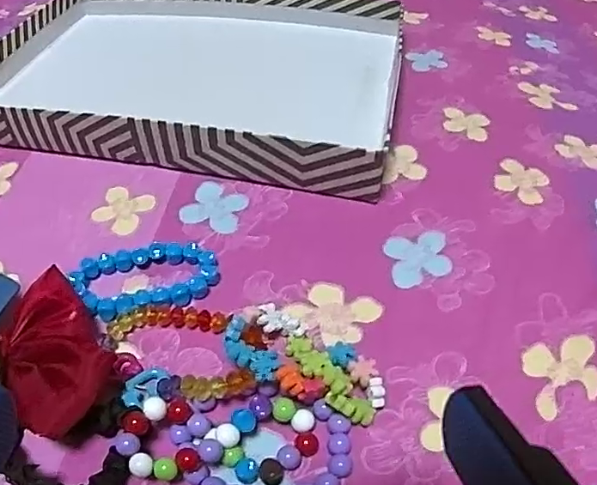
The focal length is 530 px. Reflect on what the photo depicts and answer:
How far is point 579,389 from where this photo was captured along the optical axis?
0.215 m

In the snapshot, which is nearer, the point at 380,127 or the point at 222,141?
the point at 222,141

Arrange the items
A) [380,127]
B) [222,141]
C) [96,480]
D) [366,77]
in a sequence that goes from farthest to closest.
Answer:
[366,77]
[380,127]
[222,141]
[96,480]

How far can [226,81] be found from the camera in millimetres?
378

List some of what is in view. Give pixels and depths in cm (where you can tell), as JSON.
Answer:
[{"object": "blue bead bracelet", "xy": [149, 281]}, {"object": "red bow", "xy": [57, 363], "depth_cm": 19.4}, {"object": "striped box", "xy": [161, 143], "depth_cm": 29.4}]

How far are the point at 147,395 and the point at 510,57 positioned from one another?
16.05 inches

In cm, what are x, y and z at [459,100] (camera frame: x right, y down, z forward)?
(12.2, -10.4, 37.1)

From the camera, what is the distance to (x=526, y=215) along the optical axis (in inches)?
11.44

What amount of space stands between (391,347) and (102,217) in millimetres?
173

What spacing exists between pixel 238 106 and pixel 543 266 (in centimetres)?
22.4

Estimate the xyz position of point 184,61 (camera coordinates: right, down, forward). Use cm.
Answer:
(-9.0, -14.8, 40.2)

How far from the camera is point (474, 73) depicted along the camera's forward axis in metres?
0.402

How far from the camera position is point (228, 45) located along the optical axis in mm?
417

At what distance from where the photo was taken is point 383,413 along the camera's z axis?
0.209m

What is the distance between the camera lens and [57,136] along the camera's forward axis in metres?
0.308

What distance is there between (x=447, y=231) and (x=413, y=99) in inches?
5.20

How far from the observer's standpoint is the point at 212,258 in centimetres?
25.7

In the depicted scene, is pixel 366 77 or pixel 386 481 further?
pixel 366 77
